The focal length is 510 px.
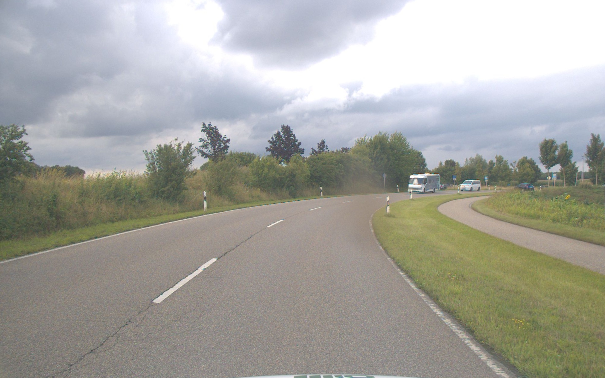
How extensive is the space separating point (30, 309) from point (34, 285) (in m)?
1.50

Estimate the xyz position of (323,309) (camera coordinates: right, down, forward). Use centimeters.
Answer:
(20, 147, 635)

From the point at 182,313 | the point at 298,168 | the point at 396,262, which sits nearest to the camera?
the point at 182,313

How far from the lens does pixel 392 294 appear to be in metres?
7.25

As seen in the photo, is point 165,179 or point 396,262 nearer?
point 396,262

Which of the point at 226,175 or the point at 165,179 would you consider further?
the point at 226,175

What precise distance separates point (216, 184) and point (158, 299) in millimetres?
29952

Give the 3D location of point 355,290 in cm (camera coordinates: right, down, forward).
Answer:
(72, 148, 752)

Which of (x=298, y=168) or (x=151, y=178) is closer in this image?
(x=151, y=178)

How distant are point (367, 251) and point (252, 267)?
11.7ft

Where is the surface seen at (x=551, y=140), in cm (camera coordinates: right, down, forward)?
(3407, -612, 7096)

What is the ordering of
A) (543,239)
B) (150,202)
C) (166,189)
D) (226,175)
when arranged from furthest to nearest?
(226,175)
(166,189)
(150,202)
(543,239)

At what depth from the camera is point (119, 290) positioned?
718cm

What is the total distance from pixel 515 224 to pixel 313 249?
13.0 m

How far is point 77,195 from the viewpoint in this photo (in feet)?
67.0

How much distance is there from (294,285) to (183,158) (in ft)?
73.9

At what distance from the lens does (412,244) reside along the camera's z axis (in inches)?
508

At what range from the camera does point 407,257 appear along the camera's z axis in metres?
10.3

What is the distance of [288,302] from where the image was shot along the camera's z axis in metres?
6.65

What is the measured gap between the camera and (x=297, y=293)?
7206 mm

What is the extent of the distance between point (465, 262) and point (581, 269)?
6.94 feet

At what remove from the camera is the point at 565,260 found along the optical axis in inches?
430

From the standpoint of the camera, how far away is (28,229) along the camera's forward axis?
14336 millimetres
